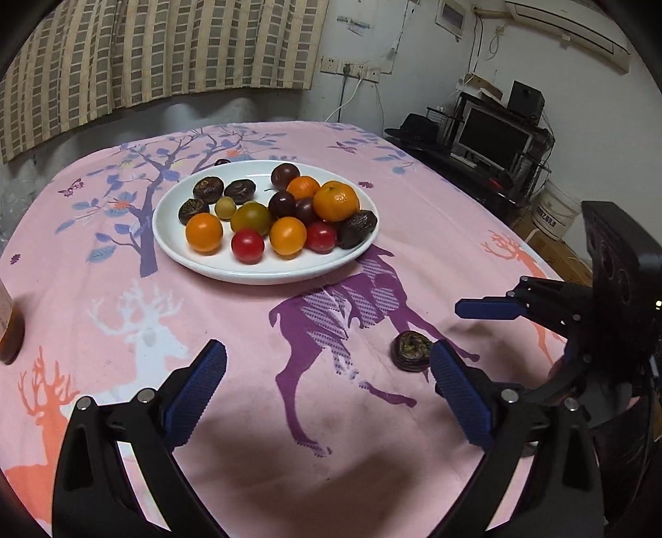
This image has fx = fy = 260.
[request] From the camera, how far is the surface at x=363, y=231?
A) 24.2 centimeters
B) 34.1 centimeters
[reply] A) 24.2 centimeters
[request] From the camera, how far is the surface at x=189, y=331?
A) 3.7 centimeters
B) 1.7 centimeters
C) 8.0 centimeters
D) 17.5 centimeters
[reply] D) 17.5 centimeters
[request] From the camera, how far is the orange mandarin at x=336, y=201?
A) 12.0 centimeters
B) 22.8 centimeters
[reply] B) 22.8 centimeters
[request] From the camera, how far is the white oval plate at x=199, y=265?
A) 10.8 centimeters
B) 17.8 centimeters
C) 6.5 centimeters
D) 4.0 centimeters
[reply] B) 17.8 centimeters
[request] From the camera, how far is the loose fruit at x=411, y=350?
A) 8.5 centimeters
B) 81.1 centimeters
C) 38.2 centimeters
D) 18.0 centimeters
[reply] D) 18.0 centimeters
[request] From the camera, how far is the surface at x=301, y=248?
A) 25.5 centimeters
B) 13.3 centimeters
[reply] A) 25.5 centimeters
